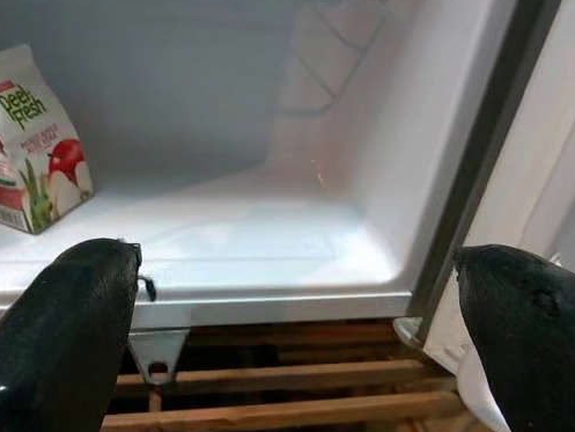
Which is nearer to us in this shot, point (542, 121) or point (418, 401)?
Point (542, 121)
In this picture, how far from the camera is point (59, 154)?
Approximately 329 mm
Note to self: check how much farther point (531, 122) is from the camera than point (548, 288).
Approximately 156 mm
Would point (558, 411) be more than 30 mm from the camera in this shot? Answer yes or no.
Yes
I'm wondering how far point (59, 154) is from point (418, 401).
Approximately 302 mm
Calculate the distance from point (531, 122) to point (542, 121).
Approximately 6 mm
